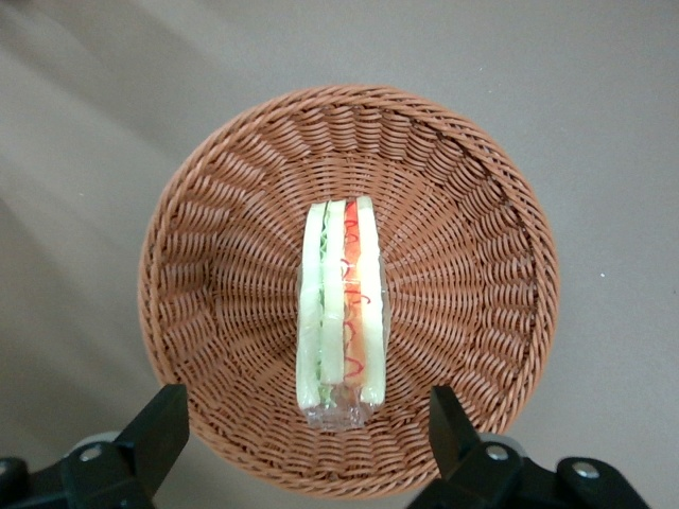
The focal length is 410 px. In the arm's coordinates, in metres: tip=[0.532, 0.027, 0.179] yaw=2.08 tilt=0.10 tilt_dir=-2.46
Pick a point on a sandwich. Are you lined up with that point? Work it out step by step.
Sandwich: pixel (342, 308)
Going straight down, the gripper lands at: (321, 348)
Gap right in the picture ≈ 0.011 m
Gap up in the picture ≈ 0.019 m
Picture right, in the arm's axes = (cos(yaw), sin(yaw)) = (cos(2.08), sin(2.08)) = (-0.487, 0.873)
Picture up, in the arm's axes = (-sin(yaw), cos(yaw)) = (-0.873, -0.487)
Move = gap right × picture right + gap up × picture up = 0.011 × (-0.487, 0.873) + 0.019 × (-0.873, -0.487) = (-0.022, 0.000) m
New position = tip + move = (0.532, 0.027) + (-0.022, 0.000) = (0.510, 0.027) m
Length of the move = √((-0.022)² + 0.000²) = 0.022 m
Lined up (within 0.02 m)? 0.022 ≥ 0.02, so no
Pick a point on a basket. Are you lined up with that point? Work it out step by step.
Basket: pixel (213, 212)
Going straight down, the gripper lands at: (321, 348)
Gap right in the picture ≈ -0.086 m
Gap up in the picture ≈ 0.079 m
Picture right, in the arm's axes = (cos(yaw), sin(yaw)) = (cos(2.08), sin(2.08)) = (-0.487, 0.873)
Picture up, in the arm's axes = (-sin(yaw), cos(yaw)) = (-0.873, -0.487)
Move = gap right × picture right + gap up × picture up = -0.086 × (-0.487, 0.873) + 0.079 × (-0.873, -0.487) = (-0.027, -0.114) m
New position = tip + move = (0.532, 0.027) + (-0.027, -0.114) = (0.505, -0.087) m
Length of the move = √((-0.027)² + (-0.114)²) = 0.117 m
Lined up (within 0.02 m)? 0.117 ≥ 0.02, so no
